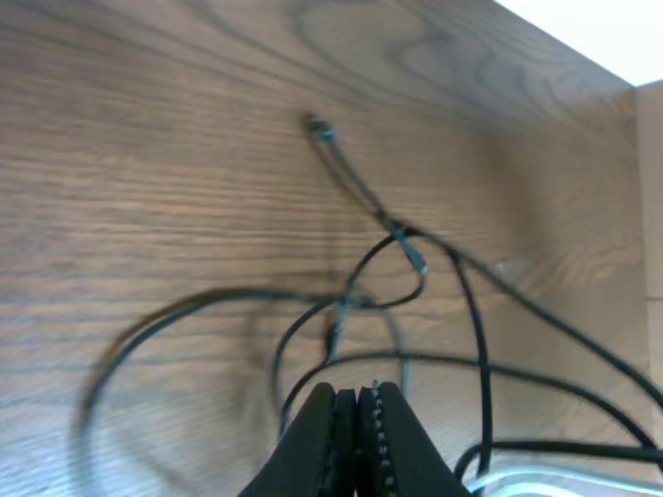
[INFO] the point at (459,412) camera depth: 43.4 cm
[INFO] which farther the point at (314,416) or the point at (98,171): the point at (98,171)
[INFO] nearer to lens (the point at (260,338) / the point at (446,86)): the point at (260,338)
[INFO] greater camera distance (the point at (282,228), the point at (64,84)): the point at (282,228)
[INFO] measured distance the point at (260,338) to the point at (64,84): 18.0 cm
